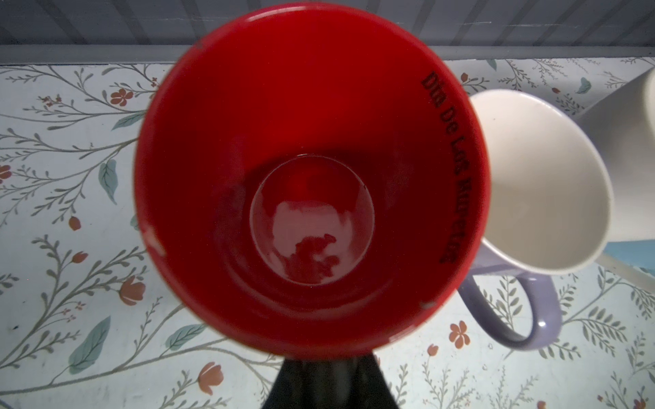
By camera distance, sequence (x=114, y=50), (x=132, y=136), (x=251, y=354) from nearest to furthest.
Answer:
(x=251, y=354) → (x=132, y=136) → (x=114, y=50)

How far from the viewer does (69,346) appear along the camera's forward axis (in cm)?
14.1

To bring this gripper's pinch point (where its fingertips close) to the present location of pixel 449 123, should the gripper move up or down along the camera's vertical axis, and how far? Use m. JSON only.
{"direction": "up", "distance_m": 0.078}

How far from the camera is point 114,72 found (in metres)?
0.194

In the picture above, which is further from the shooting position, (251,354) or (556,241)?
(251,354)

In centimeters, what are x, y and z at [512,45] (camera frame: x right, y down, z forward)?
(23.0, -18.7, 28.6)

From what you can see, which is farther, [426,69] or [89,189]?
[89,189]

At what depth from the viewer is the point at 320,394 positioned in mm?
61

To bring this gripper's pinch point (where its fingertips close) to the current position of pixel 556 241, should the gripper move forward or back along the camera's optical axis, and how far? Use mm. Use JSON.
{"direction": "forward", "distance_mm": 21}

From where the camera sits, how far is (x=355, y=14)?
7.7 centimetres

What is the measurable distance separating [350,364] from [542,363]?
0.630ft

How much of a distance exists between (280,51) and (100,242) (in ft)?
0.579

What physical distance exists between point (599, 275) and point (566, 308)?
0.046 m

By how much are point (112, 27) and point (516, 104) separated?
33.4 cm

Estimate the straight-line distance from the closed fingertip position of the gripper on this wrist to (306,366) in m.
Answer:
0.027

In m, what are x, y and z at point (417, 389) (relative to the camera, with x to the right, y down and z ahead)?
(0.061, 0.117, 0.156)

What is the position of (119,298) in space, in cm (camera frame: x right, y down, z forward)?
(-13.8, 5.7, 15.1)

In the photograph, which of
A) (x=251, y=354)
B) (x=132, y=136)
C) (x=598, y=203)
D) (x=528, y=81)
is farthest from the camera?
(x=528, y=81)

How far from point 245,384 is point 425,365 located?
122 mm

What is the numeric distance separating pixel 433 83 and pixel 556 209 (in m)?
0.107

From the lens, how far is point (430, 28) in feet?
0.826

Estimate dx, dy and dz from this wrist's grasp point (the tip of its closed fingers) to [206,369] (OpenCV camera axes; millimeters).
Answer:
(-77, 47, 52)

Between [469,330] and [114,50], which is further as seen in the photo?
[114,50]

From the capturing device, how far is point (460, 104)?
76mm

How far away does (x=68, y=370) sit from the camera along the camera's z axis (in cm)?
13.8

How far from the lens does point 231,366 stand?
14.8cm

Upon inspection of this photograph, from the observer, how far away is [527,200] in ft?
0.460
